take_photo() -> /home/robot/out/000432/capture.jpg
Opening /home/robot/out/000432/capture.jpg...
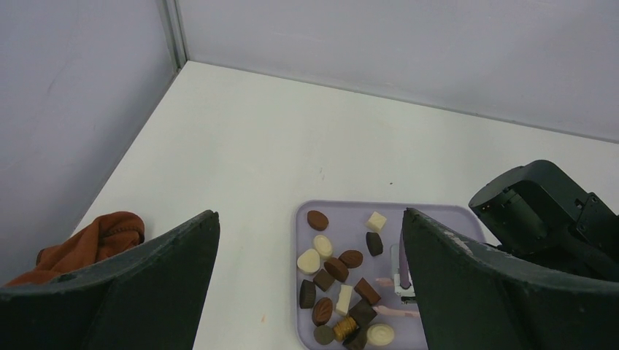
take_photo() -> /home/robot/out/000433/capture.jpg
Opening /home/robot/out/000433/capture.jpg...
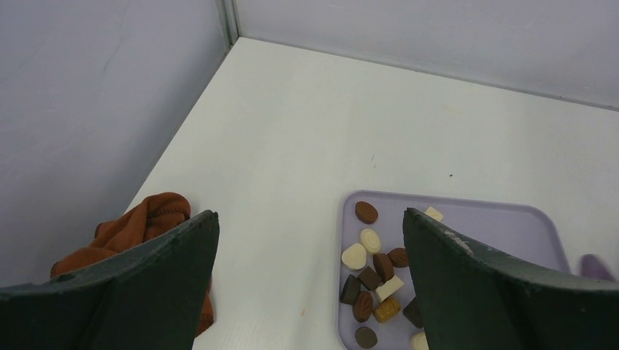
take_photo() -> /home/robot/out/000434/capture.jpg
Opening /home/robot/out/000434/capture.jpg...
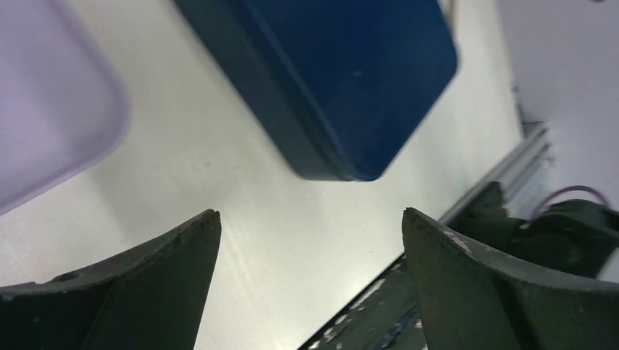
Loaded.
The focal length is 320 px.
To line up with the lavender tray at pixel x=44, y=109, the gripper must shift left.
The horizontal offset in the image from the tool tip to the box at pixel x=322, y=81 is 0.008 meters right.
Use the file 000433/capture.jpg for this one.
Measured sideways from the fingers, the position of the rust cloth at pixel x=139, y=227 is 0.201 meters left.
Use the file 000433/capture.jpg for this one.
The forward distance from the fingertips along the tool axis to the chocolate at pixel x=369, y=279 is 0.067 meters.
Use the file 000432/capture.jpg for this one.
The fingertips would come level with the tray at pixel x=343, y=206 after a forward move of 0.206 meters.
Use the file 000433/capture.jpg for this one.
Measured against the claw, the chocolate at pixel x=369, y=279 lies right.
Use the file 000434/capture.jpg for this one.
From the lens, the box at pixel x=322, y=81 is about 0.199 meters away.
